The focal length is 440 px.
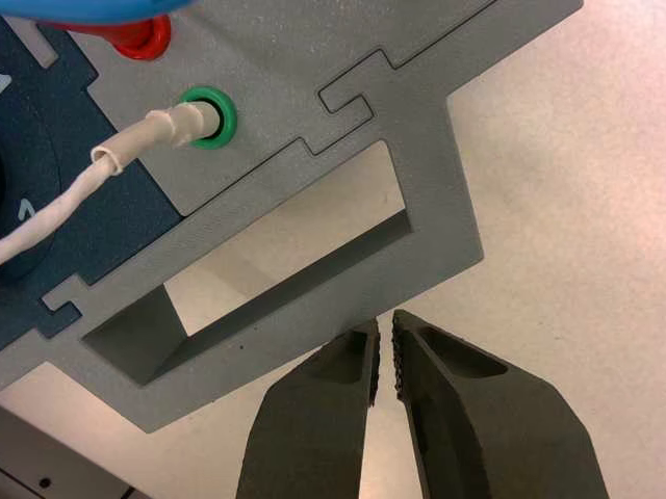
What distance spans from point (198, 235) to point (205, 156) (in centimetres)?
2.0

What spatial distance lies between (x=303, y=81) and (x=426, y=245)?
4.6 centimetres

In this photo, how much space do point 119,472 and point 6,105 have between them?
250 mm

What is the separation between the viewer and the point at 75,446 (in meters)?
0.28

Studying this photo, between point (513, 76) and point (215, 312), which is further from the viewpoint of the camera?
point (215, 312)

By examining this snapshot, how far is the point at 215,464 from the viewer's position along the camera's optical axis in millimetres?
264

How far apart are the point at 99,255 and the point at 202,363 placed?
4.0cm

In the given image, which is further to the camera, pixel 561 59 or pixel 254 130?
pixel 561 59

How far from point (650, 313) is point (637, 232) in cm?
3.9

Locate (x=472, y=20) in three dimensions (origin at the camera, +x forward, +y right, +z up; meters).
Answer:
(0.086, 0.028, 0.046)

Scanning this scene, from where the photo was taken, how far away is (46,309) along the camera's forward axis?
13.1 cm

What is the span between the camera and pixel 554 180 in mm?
175

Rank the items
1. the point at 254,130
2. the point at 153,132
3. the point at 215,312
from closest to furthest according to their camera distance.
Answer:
the point at 153,132 → the point at 254,130 → the point at 215,312

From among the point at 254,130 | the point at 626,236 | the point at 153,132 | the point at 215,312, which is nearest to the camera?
the point at 153,132

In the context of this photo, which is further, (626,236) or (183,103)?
(626,236)

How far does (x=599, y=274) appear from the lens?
184 millimetres

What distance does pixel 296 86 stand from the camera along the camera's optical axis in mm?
97

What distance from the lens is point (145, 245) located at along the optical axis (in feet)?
0.39

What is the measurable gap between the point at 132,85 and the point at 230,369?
3.02 inches

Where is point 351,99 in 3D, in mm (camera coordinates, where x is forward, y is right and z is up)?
(95, 4, 33)

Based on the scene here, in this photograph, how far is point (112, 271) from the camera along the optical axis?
0.12 metres

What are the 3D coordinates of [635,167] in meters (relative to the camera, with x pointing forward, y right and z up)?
(0.167, 0.120, 0.032)

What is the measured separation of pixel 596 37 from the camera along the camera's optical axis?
15.5 centimetres
